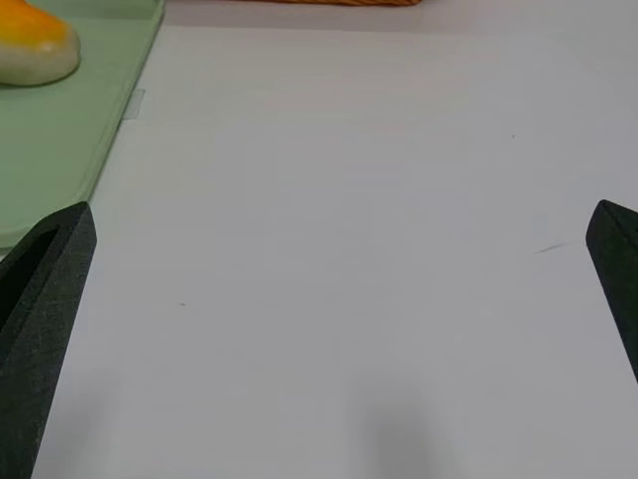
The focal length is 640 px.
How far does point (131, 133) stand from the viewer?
0.321 m

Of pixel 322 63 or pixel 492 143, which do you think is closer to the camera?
pixel 492 143

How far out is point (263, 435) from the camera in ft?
0.660

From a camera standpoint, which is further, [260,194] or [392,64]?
[392,64]

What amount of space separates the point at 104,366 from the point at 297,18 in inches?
11.57

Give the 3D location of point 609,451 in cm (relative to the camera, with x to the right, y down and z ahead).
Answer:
(9.1, 6.7, 20.5)

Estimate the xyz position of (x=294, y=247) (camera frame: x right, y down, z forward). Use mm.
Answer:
(-11, 3, 267)

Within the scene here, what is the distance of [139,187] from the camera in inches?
11.43

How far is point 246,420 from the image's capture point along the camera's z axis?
8.05 inches

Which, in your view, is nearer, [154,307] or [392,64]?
[154,307]

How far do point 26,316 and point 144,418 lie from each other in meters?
0.128

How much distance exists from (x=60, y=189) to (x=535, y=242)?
0.209 meters

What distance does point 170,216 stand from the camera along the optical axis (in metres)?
0.276

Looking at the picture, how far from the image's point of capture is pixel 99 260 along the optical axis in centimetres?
25.4

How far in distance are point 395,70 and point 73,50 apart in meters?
0.183

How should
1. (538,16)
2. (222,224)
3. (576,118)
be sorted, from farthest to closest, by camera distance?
(538,16) → (576,118) → (222,224)

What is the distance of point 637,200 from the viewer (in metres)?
0.303

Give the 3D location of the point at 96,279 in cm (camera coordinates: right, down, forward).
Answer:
(-8.7, 1.6, 24.7)

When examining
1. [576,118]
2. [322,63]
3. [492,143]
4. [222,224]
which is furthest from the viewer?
[322,63]

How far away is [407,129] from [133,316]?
6.95 inches

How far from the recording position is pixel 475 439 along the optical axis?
205 mm

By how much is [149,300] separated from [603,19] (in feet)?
1.254

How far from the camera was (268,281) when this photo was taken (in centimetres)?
25.1
